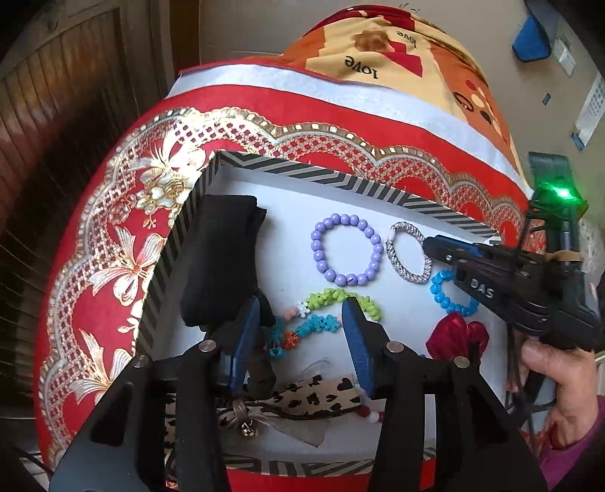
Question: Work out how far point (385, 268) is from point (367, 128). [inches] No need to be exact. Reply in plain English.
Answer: The direct distance between point (385, 268) and point (367, 128) works out to 6 inches.

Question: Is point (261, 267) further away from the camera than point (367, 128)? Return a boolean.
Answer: False

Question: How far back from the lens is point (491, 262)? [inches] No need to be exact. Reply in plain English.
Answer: Seen from the camera, point (491, 262) lies at a depth of 5 inches.

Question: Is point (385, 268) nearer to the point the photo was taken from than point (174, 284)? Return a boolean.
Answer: False

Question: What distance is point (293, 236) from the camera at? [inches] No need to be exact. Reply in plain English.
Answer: From the lens, point (293, 236) is about 8 inches away.

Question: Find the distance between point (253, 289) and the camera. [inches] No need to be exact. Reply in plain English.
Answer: In this image, the depth of point (253, 289) is roughly 5 inches.

